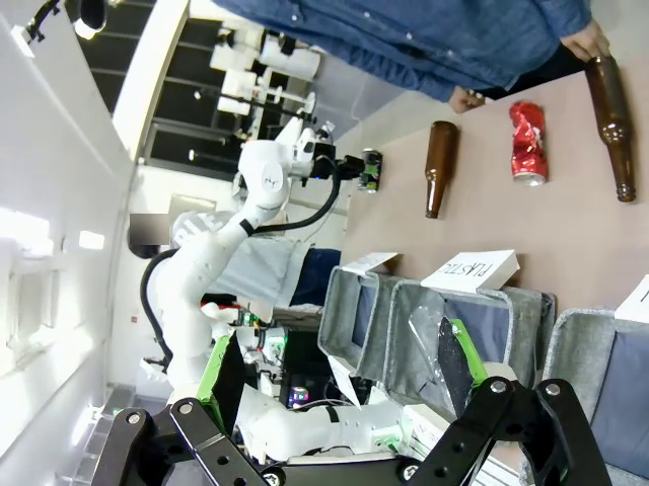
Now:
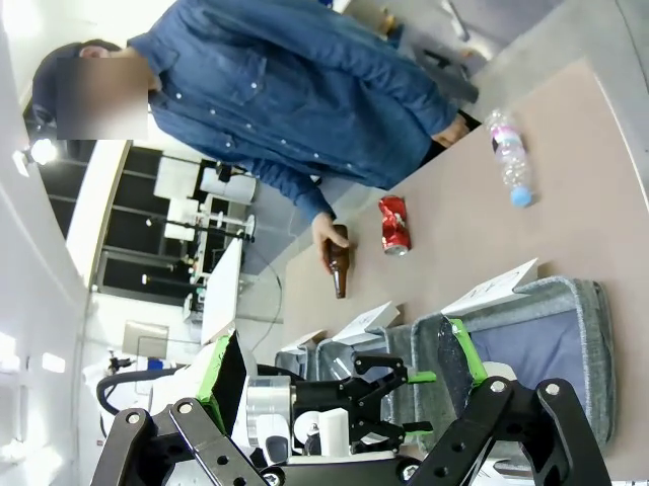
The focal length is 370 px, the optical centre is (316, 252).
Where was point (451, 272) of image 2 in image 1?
[605, 233]
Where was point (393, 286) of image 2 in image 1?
[510, 222]
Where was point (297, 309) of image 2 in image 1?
[364, 215]
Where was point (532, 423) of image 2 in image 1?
on the gripper
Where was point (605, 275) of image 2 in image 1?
out of view
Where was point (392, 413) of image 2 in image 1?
hidden
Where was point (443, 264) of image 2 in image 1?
[594, 217]
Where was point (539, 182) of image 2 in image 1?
out of view
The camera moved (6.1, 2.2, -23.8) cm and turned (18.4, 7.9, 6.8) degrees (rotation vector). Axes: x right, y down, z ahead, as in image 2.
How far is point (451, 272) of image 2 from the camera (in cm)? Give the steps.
Same point in image 1: (605, 233)
Lens distortion: too large to triangulate
Depth ≈ 63.2 cm
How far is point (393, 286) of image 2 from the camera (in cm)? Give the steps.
Same point in image 1: (510, 222)
Lens distortion: too large to triangulate
Depth ≈ 78.4 cm
